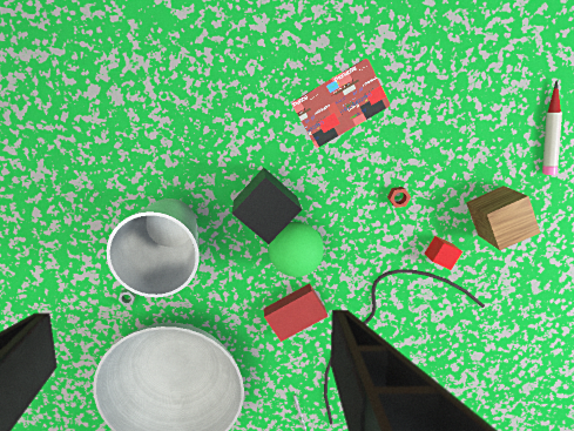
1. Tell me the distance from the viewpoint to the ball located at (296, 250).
Roughly 42.0 cm
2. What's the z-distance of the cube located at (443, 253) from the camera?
Roughly 46.8 cm
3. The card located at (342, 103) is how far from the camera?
Roughly 43.3 cm
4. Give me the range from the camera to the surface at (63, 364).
Roughly 50.0 cm
